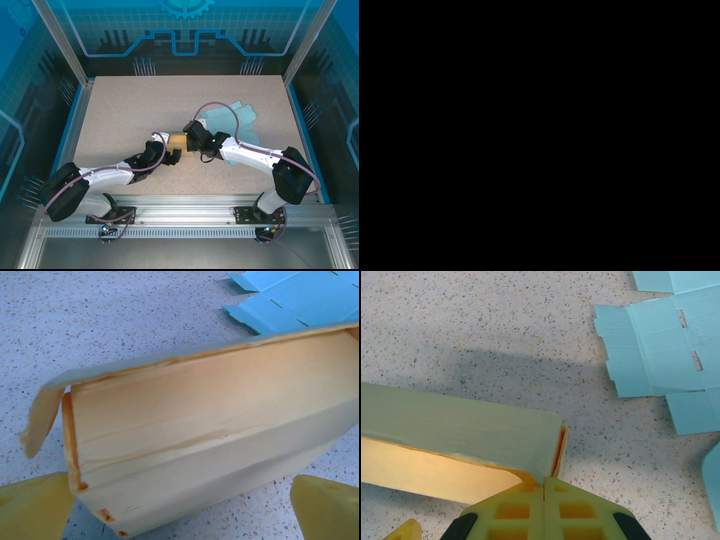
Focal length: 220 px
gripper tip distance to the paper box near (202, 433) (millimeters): 33
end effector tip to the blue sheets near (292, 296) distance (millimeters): 315
